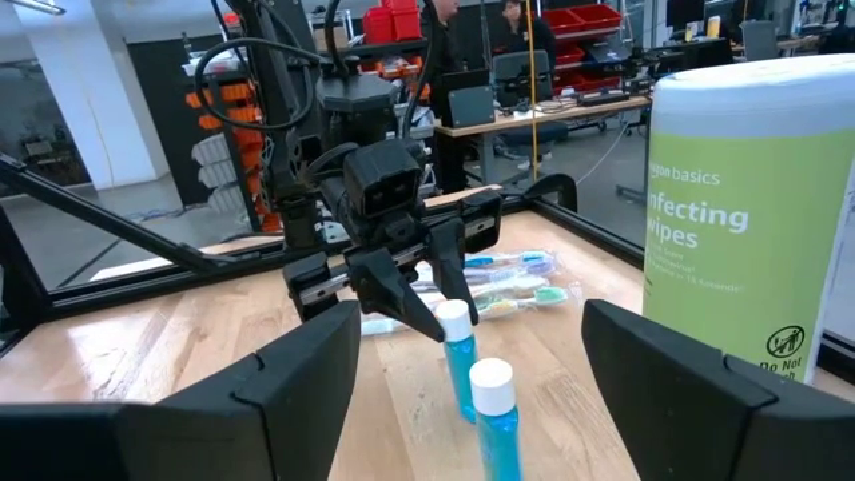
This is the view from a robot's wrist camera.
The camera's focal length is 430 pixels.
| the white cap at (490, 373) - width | 2.1cm |
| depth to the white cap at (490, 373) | 22.6cm |
